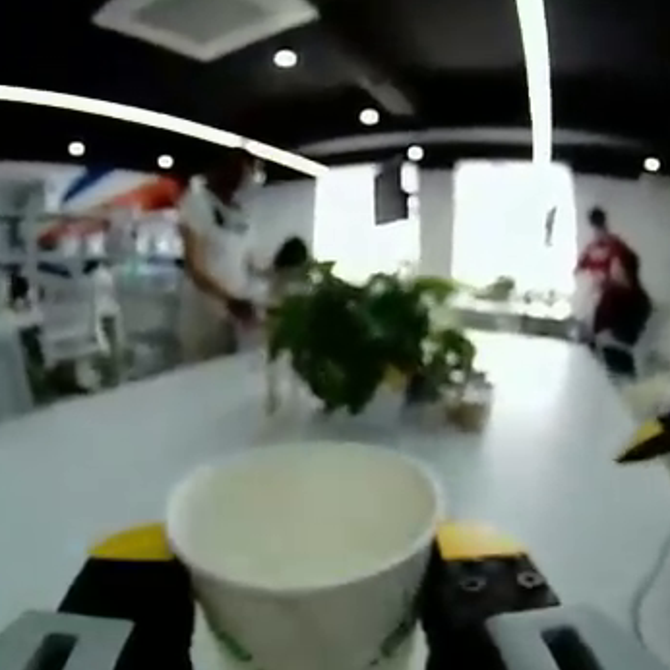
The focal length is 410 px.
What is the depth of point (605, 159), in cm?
359.2
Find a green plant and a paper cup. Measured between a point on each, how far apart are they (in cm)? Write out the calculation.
Green plant: pixel (345, 335), depth: about 65.0 cm
Paper cup: pixel (303, 541), depth: about 12.3 cm
Gap in the image plane: about 11.0 cm
Depth gap = 65.0 - 12.3 = 52.7 cm
Distance = sqrt(gap in the image plane^2 + depth gap^2) = sqrt(11.0^2 + 52.7^2) = 53.8 cm
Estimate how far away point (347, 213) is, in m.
5.671
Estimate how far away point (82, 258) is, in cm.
456.4
